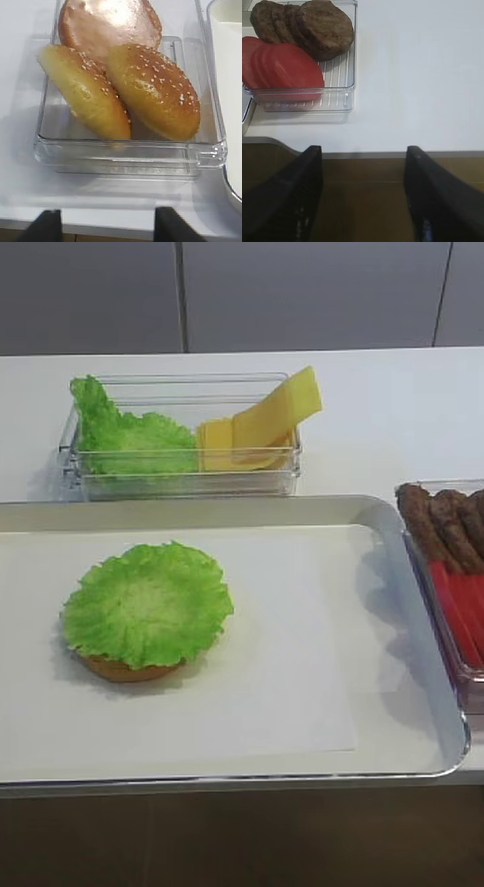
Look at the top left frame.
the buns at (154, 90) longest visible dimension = 9.4 cm.
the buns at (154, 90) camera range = 27.9 cm.
